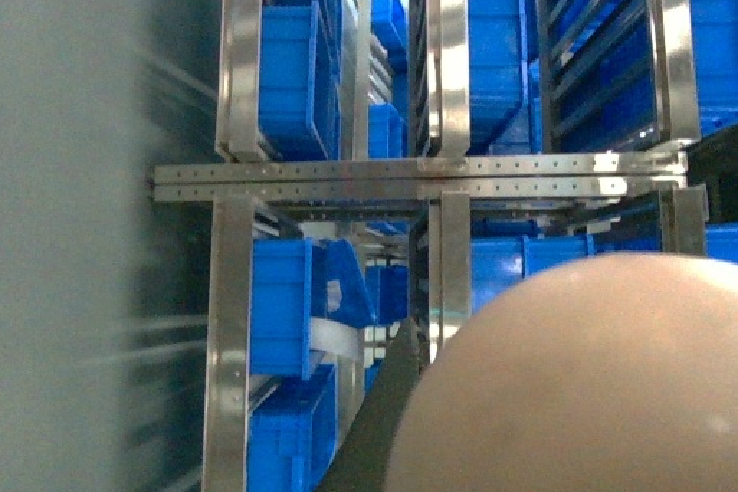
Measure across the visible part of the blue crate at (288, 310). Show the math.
Real span ≈ 33.8 cm
Edge pixels: (286, 375), (291, 240)
Apparent span = √((291 - 286)² + (375 - 240)²) = 135 px
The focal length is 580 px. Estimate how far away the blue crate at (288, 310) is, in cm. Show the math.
Depth = focal length · real span / apparent span = 580 · 33.8 / 135 = 145.2 cm
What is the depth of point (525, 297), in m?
0.085
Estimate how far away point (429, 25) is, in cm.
151.1
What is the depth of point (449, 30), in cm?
148.7
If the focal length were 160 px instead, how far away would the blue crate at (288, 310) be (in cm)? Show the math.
Depth = focal length · real span / apparent span = 160 · 33.8 / 135 = 40.1 cm
